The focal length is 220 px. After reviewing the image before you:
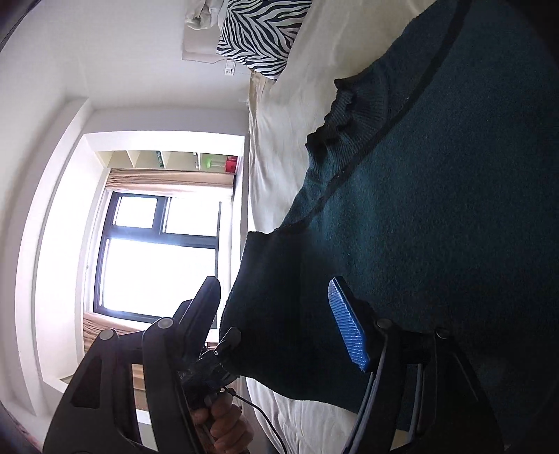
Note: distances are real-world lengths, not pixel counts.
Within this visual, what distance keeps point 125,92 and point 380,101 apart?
2.60 m

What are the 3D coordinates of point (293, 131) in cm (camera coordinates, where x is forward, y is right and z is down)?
(40.6, 4.1, -19.1)

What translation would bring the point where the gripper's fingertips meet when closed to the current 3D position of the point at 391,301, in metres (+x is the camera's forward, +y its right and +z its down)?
(0.013, 0.091, 0.022)

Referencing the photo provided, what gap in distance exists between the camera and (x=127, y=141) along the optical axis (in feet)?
6.12

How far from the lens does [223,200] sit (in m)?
2.73

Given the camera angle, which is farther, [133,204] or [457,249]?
[133,204]

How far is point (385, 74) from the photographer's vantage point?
146 millimetres

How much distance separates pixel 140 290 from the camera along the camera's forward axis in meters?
2.19

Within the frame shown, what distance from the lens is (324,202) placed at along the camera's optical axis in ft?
0.86

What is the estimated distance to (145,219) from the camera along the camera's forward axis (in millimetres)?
2515

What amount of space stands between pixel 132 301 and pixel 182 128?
2.08 meters

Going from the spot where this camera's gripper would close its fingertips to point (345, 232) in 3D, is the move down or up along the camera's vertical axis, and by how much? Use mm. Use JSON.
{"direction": "up", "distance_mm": 30}

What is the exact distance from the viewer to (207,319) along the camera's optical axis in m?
0.09

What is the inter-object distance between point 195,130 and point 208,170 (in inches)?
28.16

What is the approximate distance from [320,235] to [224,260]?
2.30 metres

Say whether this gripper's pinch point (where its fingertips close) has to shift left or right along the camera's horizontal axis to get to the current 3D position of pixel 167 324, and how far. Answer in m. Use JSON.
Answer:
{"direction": "left", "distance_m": 0.043}

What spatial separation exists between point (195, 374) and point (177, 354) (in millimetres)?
222

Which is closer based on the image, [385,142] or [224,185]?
[385,142]

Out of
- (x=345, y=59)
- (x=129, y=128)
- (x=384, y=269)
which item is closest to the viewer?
(x=384, y=269)

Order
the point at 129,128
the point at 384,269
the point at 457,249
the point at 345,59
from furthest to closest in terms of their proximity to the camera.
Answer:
the point at 129,128 > the point at 345,59 > the point at 384,269 > the point at 457,249

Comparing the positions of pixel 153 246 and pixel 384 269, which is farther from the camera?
pixel 153 246

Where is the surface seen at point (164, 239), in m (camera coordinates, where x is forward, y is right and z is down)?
(2.486, -1.372, 0.166)

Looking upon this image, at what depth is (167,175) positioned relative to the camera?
245.9 centimetres

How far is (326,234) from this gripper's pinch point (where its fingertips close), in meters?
0.14

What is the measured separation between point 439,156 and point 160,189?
9.348ft

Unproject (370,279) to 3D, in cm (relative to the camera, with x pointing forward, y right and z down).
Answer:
(17.2, 8.5, 4.7)

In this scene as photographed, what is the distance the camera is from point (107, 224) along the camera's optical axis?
7.575 feet
